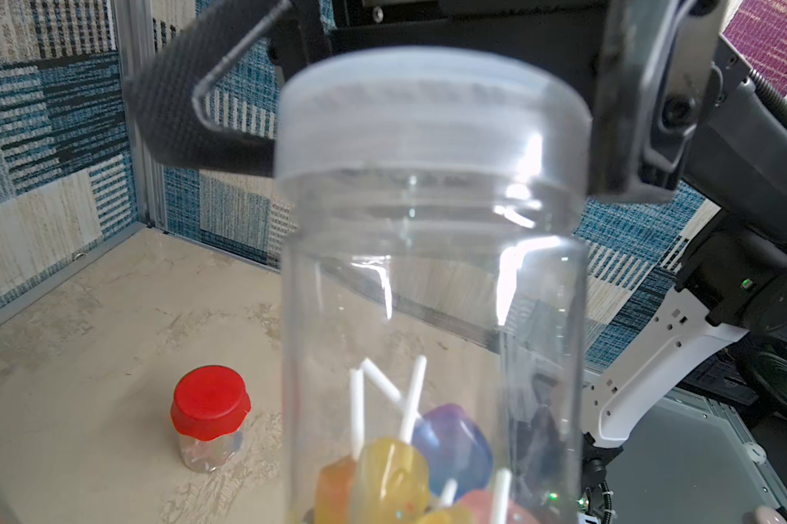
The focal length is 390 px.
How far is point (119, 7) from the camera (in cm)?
54.6
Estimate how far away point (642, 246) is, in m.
0.686
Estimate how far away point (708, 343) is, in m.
0.382
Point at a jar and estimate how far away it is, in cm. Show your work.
Pixel: (210, 409)
Edge pixels: (199, 367), (224, 463)
Span in the image = sqrt((224 - 199)^2 + (463 - 367)^2) = 99 px
True span ≈ 10.7 cm
Depth = focal length * true span / span in the image = 390 * 10.7 / 99 = 42.2 cm
